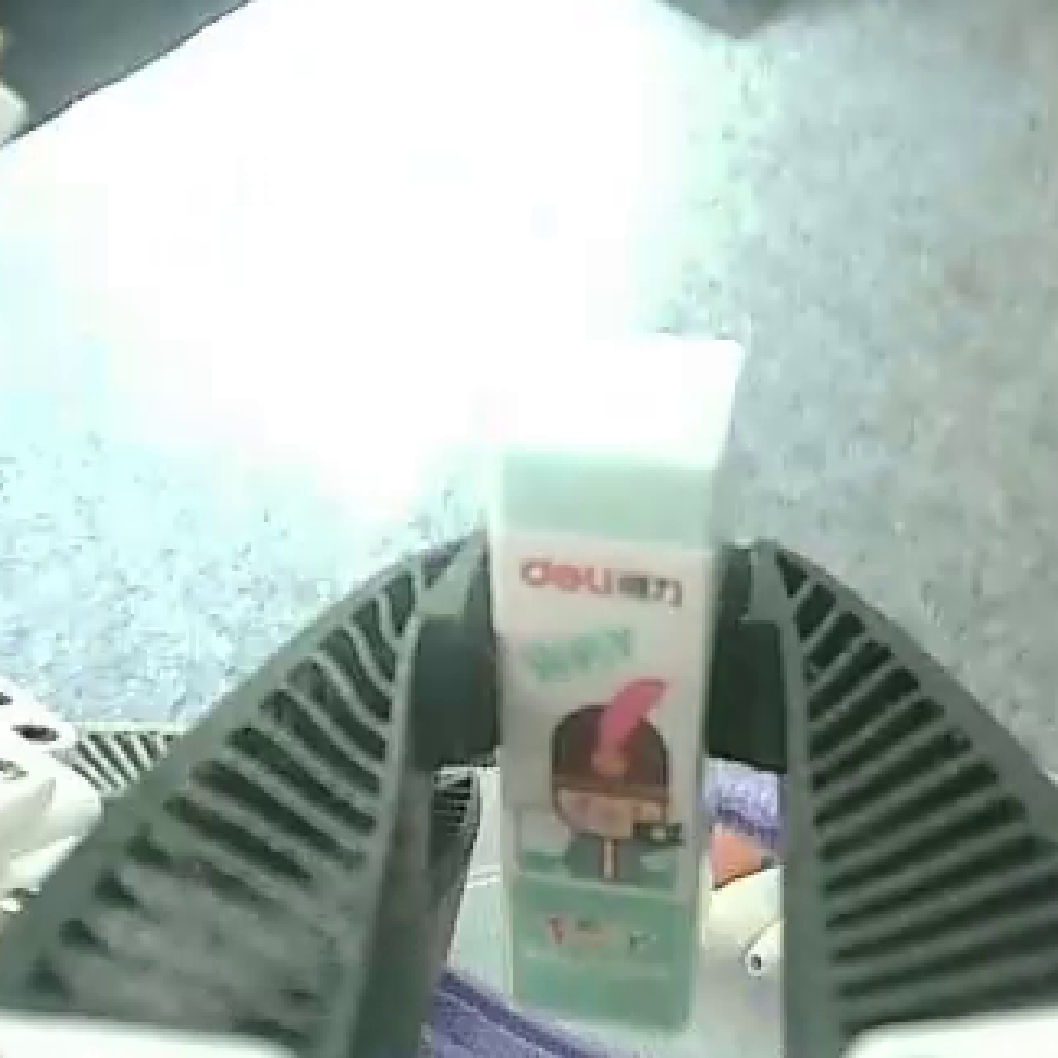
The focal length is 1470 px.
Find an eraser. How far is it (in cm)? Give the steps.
Pixel: (605, 504)
Edge pixels: (500, 672), (706, 685)
Size in pixels = √((706 − 500)² + (685 − 672)²) = 206 px
Physical size ≈ 1.7 cm
Distance from the camera = focal length × physical size / size in pixels = 1470 × 1.7 / 206 = 12.1 cm
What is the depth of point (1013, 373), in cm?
45.3
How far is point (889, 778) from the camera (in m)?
0.10
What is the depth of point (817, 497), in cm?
43.7
